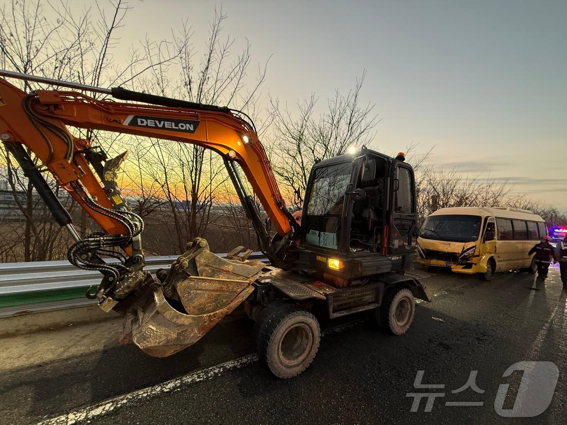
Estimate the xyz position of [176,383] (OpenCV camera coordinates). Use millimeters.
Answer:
(-1123, 1790, 2646)

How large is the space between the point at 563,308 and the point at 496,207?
4.98 m

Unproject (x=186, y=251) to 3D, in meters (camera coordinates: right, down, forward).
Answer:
(-1.17, 0.47, 3.05)

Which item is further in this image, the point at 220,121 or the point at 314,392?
the point at 220,121

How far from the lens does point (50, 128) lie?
8.28 feet

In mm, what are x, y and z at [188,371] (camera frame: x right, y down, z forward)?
(-1069, 1789, 2842)

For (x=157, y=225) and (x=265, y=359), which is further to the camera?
(x=157, y=225)

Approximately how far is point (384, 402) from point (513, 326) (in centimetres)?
375

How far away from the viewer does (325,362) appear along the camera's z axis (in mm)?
3182

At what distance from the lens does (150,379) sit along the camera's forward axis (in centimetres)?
267

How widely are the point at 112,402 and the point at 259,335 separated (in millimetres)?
1479

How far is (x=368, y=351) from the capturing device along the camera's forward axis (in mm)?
3482

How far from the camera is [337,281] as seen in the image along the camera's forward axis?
3.77 meters

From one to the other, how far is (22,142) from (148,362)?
2.68 m

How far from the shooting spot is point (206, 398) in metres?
2.47

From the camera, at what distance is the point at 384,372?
3.02 m

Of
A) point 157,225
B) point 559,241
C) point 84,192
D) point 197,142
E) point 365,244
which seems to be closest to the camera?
point 84,192

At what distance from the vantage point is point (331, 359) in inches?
128

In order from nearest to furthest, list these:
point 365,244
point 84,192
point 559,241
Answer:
point 84,192, point 365,244, point 559,241

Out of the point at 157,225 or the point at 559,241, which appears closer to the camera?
the point at 157,225

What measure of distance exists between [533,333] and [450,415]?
3.27 meters

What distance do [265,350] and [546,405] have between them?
2966 mm

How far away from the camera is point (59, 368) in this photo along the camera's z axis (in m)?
2.81
